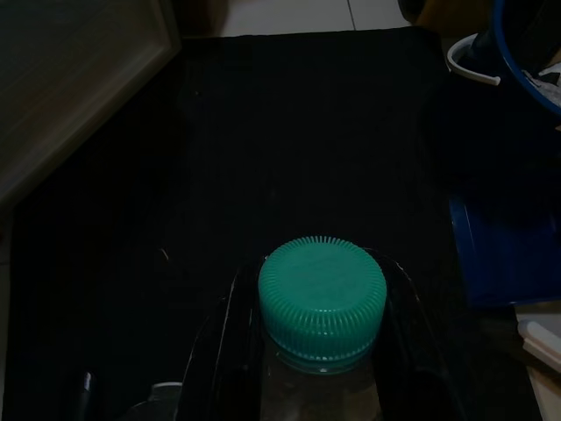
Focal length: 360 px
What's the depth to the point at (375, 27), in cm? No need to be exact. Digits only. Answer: 87
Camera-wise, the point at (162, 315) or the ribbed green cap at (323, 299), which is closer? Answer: ribbed green cap at (323, 299)
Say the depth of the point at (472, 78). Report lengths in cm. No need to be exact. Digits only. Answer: 55
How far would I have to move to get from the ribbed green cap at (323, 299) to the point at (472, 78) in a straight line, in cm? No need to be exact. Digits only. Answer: 60
